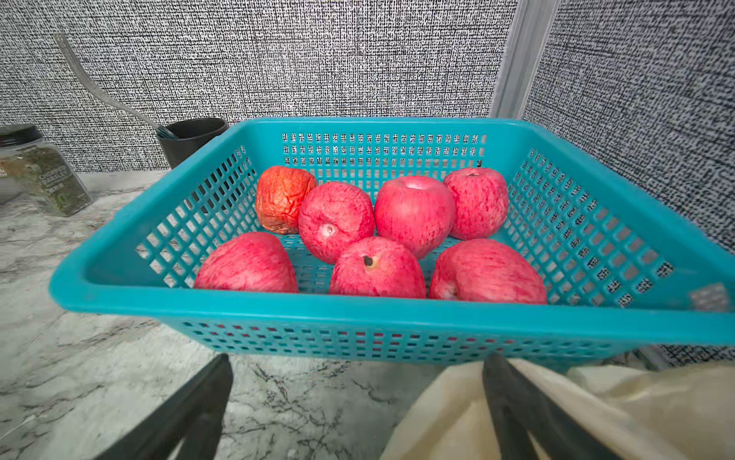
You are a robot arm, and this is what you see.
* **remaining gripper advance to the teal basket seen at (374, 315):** 0.8 inches
